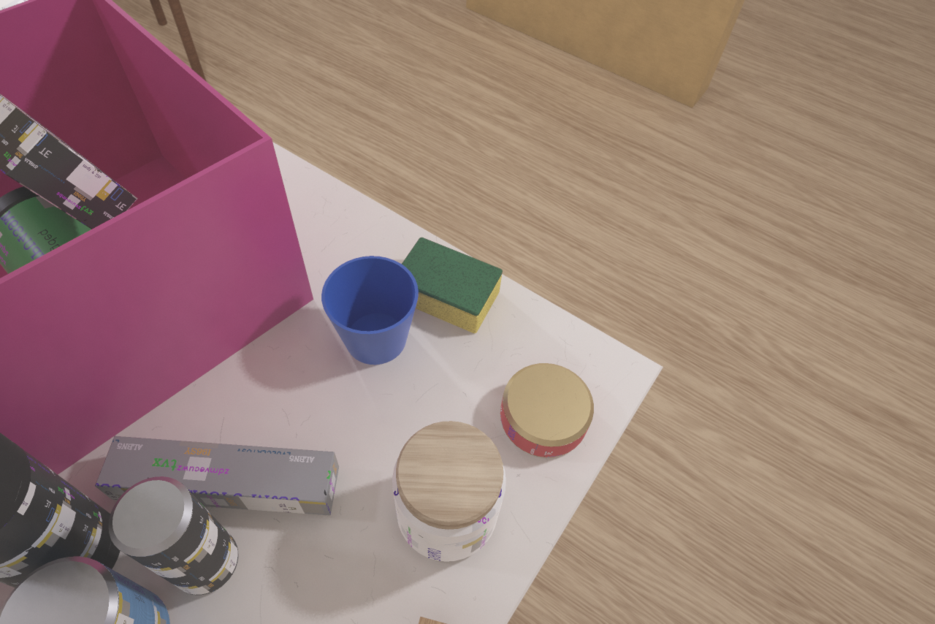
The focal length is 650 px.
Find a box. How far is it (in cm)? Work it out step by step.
Location: (226, 473)
Endpoints: (102, 467), (335, 483)
Apparent size = √((335 − 102)² + (483 − 467)²) = 234 px
Actual size ≈ 19.4 cm
Distance = focal length × actual size ÷ apparent size = 650 × 19.4 ÷ 234 = 53.9 cm
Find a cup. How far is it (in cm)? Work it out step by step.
Location: (371, 307)
Endpoints: (349, 260), (402, 349)
Apparent size = √((402 − 349)² + (349 − 260)²) = 104 px
Actual size ≈ 10.0 cm
Distance = focal length × actual size ÷ apparent size = 650 × 10.0 ÷ 104 = 62.5 cm
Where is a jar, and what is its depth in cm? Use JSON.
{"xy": [448, 490], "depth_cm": 47.8}
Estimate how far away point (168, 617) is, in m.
0.51
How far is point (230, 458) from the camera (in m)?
0.55
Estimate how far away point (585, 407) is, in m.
0.59
